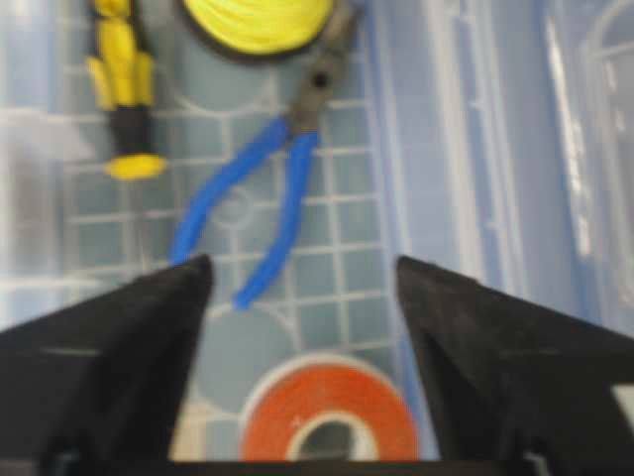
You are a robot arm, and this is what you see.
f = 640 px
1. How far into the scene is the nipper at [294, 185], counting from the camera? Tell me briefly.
In camera coordinates, the nipper at [294, 185] has a depth of 31.8 centimeters.
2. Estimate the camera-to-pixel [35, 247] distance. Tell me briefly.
Measured from the camera, pixel [35, 247] is 31.0 centimeters away.
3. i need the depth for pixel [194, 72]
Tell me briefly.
The z-distance from the camera to pixel [194, 72] is 32.7 centimeters.
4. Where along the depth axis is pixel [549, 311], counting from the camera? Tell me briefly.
Looking through the camera, pixel [549, 311] is about 10.7 centimeters away.
